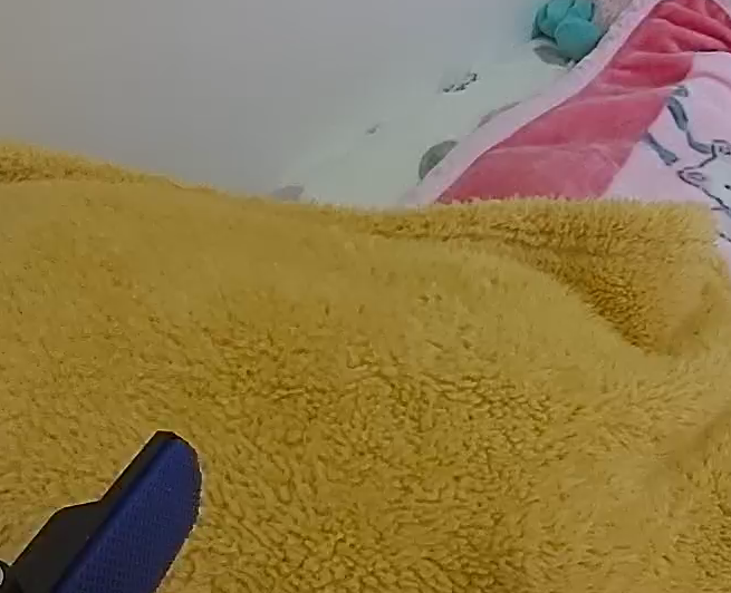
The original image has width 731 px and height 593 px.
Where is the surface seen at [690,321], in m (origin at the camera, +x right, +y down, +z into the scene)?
(0.130, 0.011, 0.255)

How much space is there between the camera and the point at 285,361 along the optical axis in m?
0.205

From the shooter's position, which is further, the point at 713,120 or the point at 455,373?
the point at 713,120

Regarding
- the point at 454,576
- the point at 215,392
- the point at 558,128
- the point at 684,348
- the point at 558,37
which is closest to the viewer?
the point at 454,576

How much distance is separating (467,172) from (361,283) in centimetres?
46.0

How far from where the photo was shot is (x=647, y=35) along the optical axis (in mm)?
917

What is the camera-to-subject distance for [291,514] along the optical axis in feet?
0.569

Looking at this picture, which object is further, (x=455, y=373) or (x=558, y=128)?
(x=558, y=128)

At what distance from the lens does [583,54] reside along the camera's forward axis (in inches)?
39.03

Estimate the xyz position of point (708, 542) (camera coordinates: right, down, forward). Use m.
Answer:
(0.103, 0.079, 0.185)

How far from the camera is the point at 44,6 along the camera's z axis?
42.4 cm

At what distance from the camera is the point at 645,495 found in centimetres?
19.3

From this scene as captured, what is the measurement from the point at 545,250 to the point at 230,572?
171 mm

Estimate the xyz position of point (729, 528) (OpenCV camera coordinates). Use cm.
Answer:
(11.3, 7.7, 18.9)

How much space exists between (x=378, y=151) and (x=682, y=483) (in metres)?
0.660

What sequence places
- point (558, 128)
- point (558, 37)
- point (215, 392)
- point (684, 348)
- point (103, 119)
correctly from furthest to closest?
point (558, 37), point (558, 128), point (103, 119), point (684, 348), point (215, 392)

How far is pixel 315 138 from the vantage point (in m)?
0.773

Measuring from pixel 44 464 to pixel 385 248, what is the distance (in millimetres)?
141

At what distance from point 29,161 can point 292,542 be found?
22.6 centimetres

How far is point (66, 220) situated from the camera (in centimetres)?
25.0

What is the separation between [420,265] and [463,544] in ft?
0.340

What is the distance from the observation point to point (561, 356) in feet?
0.714

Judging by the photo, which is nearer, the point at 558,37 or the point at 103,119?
the point at 103,119
